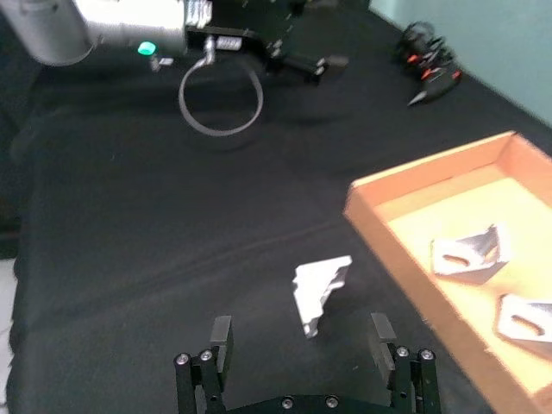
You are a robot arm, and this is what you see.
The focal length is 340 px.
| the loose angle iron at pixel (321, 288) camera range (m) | 0.228 |
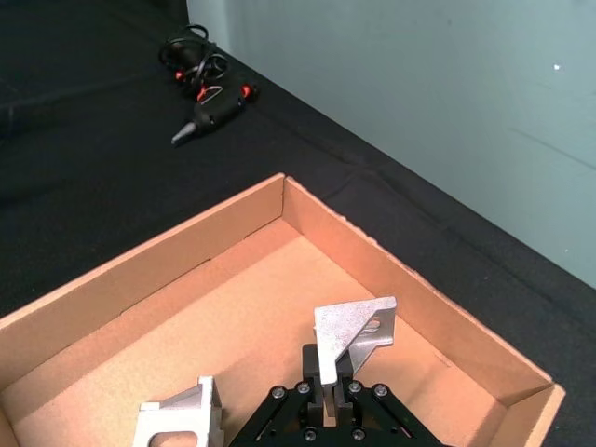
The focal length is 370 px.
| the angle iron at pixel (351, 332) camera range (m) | 0.150 |
